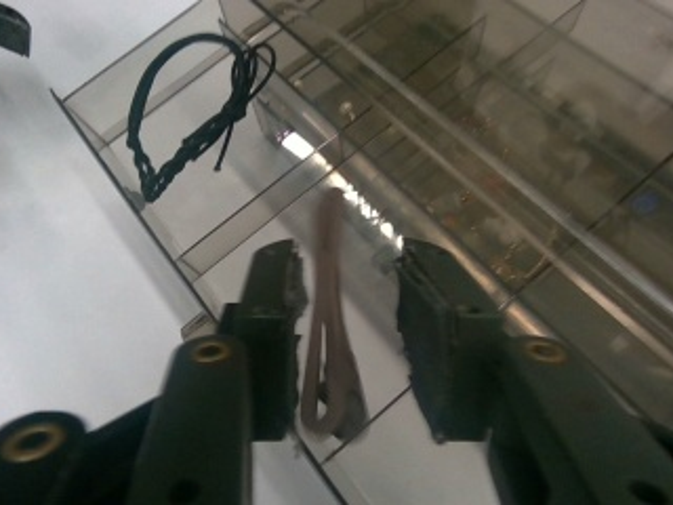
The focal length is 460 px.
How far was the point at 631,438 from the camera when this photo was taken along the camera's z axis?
0.055 m

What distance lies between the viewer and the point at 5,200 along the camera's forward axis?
0.254 m

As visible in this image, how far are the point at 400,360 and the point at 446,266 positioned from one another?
12.0cm

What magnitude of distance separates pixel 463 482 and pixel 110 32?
1.098 feet

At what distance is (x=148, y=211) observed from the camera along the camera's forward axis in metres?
0.244

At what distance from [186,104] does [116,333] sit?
14.0 cm

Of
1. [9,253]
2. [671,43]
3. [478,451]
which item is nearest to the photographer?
[478,451]

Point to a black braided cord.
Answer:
[181, 116]

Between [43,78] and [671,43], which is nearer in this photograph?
[671,43]

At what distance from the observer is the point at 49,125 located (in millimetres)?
273

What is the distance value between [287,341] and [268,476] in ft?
0.467

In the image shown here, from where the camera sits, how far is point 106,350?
0.717 feet

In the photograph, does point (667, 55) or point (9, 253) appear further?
point (9, 253)

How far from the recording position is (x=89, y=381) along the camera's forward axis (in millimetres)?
213

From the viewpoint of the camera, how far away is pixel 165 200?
24.6 cm

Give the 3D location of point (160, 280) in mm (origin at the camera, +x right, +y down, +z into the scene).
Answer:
(-90, 15, 230)

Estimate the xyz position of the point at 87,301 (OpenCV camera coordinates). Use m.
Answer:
(-0.129, 0.026, 0.228)

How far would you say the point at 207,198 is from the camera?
0.803ft
